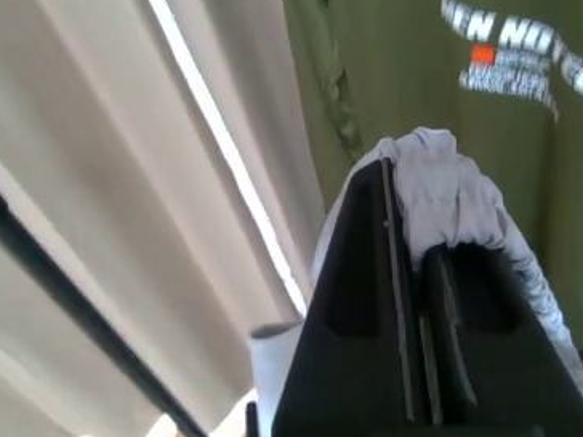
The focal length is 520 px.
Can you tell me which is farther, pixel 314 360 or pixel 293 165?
pixel 293 165

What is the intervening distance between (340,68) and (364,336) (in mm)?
473

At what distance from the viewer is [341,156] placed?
2.084 feet

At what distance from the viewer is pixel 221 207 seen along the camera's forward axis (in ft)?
2.206

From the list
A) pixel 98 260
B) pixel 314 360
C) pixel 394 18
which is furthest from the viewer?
pixel 98 260

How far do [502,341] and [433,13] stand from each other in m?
0.371

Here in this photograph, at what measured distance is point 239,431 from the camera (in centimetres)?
104.3

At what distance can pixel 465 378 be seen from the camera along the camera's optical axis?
73 millimetres

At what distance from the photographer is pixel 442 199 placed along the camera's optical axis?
107mm

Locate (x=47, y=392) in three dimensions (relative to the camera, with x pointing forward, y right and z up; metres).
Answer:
(0.881, -0.375, -0.271)

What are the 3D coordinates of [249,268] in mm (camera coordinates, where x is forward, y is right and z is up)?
(756, -58, -69)

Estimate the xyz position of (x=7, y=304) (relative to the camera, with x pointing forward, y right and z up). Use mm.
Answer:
(744, -368, -112)

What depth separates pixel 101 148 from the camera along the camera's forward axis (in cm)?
64.9

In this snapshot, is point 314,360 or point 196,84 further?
point 196,84

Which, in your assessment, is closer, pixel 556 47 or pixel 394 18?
pixel 556 47

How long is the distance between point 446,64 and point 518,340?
0.378m

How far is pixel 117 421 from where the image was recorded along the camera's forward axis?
0.992 metres

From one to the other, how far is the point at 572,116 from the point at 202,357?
741 millimetres

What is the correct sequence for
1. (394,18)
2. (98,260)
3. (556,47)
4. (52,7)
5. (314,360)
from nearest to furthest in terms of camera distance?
(314,360) < (556,47) < (394,18) < (52,7) < (98,260)

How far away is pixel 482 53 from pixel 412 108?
0.100 metres

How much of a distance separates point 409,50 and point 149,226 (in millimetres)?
449

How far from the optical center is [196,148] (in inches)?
23.76

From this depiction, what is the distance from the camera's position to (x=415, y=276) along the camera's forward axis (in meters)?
0.101
